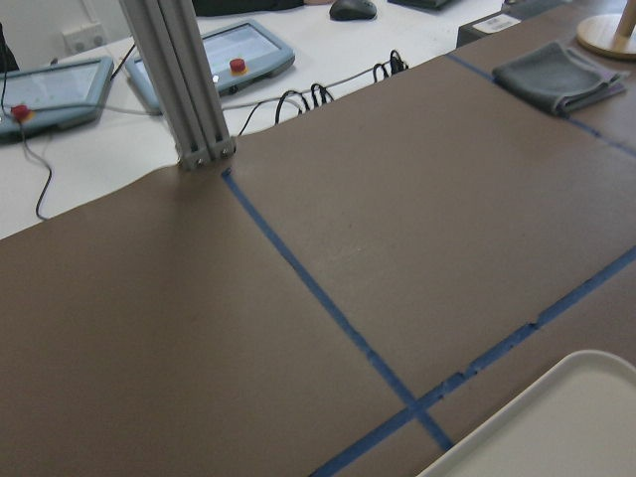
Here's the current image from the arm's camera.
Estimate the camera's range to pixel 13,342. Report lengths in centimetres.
42 centimetres
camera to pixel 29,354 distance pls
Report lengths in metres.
0.41 metres
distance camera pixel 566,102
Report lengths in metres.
0.57 metres
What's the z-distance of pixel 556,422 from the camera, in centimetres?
33 centimetres
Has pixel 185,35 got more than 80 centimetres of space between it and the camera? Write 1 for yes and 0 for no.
0
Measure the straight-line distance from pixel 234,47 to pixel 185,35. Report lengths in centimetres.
52 centimetres
